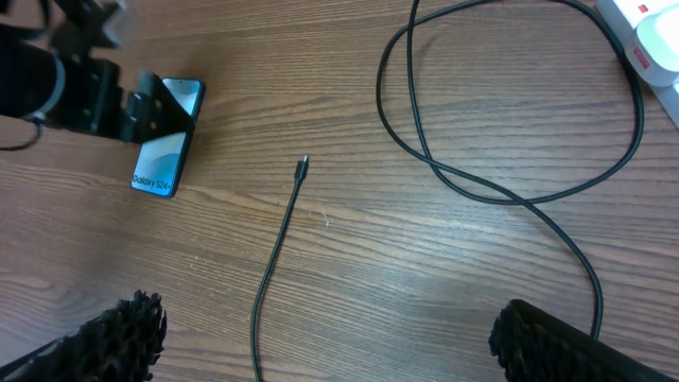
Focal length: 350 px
> From fingertips to the phone, what's the distance, in cm?
42 centimeters.
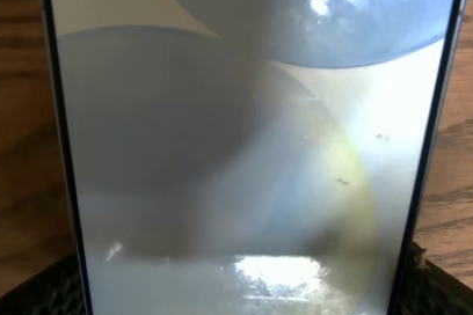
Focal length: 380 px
> From fingertips to the phone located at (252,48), what's the distance, in cm?
6 centimeters.
